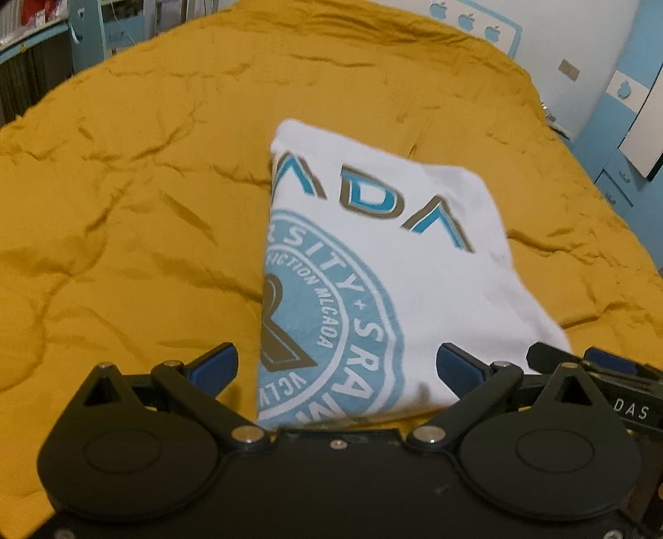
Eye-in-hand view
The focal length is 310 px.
<question>How far does the camera sit from the shirt at 373,265?</question>
<answer>23.0 centimeters from the camera.</answer>
<question>Say how far the shirt at 373,265 is from pixel 130,349.</question>
<answer>18.3 centimeters or so.</answer>
<question>How far apart are pixel 579,246 and the bed at 124,187 in real space, point to point?</question>
<answer>About 61.2 centimeters.</answer>
<question>Is pixel 494,89 more than 50 centimeters from where the picture was taken? Yes or no?</question>
<answer>yes</answer>
<question>What's the range from the camera to the bed at 124,187?</question>
<answer>Maybe 24.9 centimeters.</answer>
<question>Can you tell me whether pixel 579,246 or pixel 327,44 is closer to the camera?</question>
<answer>Pretty sure it's pixel 579,246.</answer>
<question>Is the camera more than 9 centimeters away from pixel 130,349? Yes or no?</question>
<answer>yes</answer>
<question>Need the farther of pixel 528,130 and pixel 172,253 from the camera.</question>
<answer>Pixel 528,130 is the more distant one.</answer>
